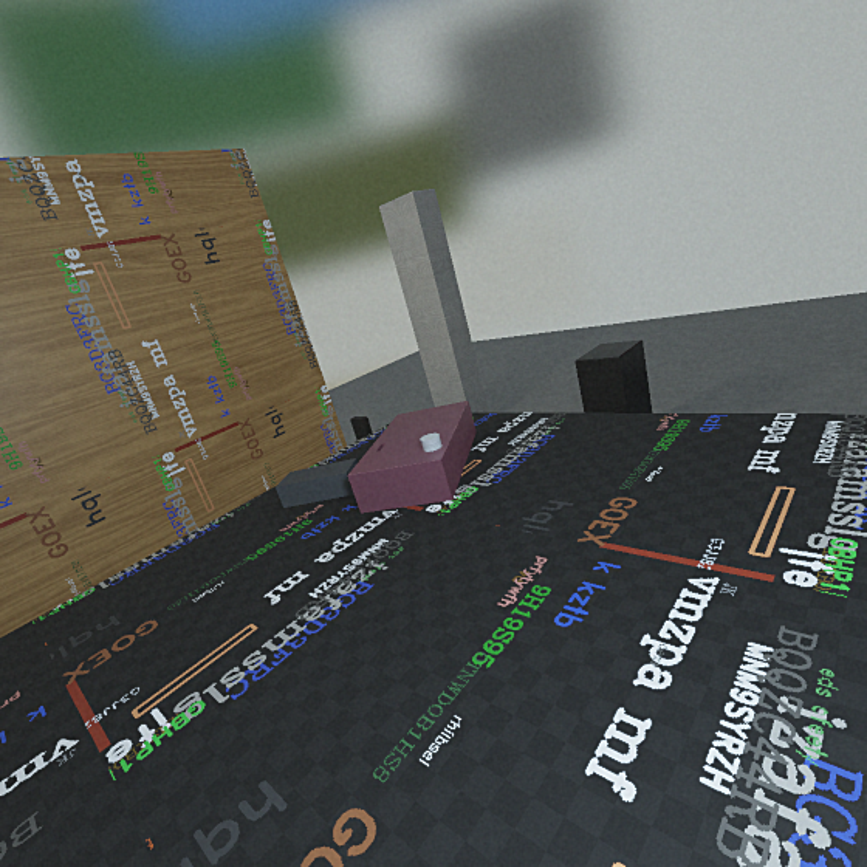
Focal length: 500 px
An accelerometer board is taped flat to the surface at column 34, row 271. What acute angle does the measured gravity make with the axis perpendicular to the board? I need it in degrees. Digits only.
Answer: 90
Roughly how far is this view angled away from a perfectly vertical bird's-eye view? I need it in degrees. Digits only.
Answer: 72
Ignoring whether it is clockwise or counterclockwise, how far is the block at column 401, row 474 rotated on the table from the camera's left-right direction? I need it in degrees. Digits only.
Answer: 78
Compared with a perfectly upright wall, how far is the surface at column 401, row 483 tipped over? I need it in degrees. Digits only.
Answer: 0
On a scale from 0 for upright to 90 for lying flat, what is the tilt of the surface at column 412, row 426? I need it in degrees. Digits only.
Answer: 90
